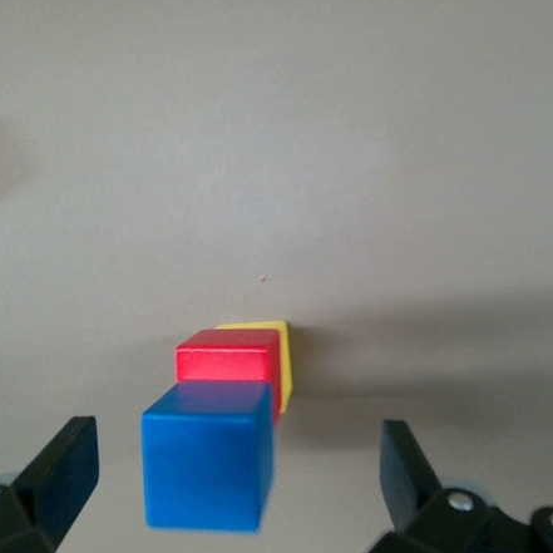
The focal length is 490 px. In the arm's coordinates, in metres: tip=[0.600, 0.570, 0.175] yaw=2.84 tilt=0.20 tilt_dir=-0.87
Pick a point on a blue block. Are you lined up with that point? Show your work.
Blue block: at (207, 433)
Spot straight below the gripper: (302, 339)
Gap right in the image ≈ -0.023 m
Gap up in the image ≈ -0.012 m
Image right, in the arm's axes = (cos(yaw), sin(yaw)) = (cos(2.84), sin(2.84)) = (-0.955, 0.297)
Image up, in the arm's axes = (-sin(yaw), cos(yaw)) = (-0.297, -0.955)
Move = gap right × image right + gap up × image up = -0.023 × (-0.955, 0.297) + (-0.012) × (-0.297, -0.955) = (0.026, 0.005) m
Goal = tip + move = (0.600, 0.570) + (0.026, 0.005) = (0.626, 0.575) m
Length of the move = √(0.026² + 0.005²) = 0.026 m
Lined up (within 0.02 m)? 0.026 ≥ 0.02, so no
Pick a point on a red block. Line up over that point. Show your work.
Red block: at (241, 355)
Spot straight below the gripper: (302, 339)
Gap right in the image ≈ -0.019 m
Gap up in the image ≈ 0.011 m (as if seen from straight overhead; perspective puts the point's pixel below the landing spot)
Image right, in the arm's axes = (cos(yaw), sin(yaw)) = (cos(2.84), sin(2.84)) = (-0.955, 0.297)
Image up, in the arm's axes = (-sin(yaw), cos(yaw)) = (-0.297, -0.955)
Move = gap right × image right + gap up × image up = -0.019 × (-0.955, 0.297) + 0.011 × (-0.297, -0.955) = (0.015, -0.016) m
Goal = tip + move = (0.600, 0.570) + (0.015, -0.016) = (0.615, 0.554) m
Length of the move = √(0.015² + (-0.016)²) = 0.022 m
Lined up to begin with (within 0.02 m)? 0.022 ≥ 0.02, so no
